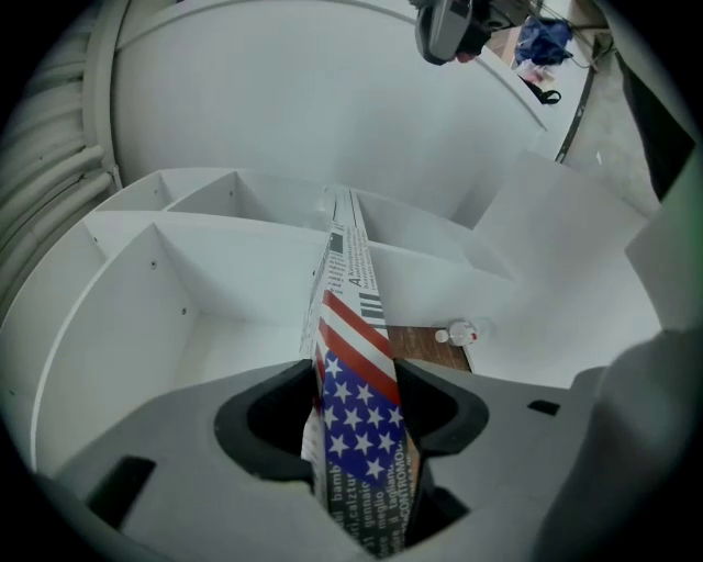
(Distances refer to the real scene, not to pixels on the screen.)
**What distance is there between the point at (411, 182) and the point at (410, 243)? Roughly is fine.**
Approximately 0.37 m.

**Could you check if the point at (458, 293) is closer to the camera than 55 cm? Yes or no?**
yes

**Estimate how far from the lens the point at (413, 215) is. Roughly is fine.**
Close to 0.48 m.

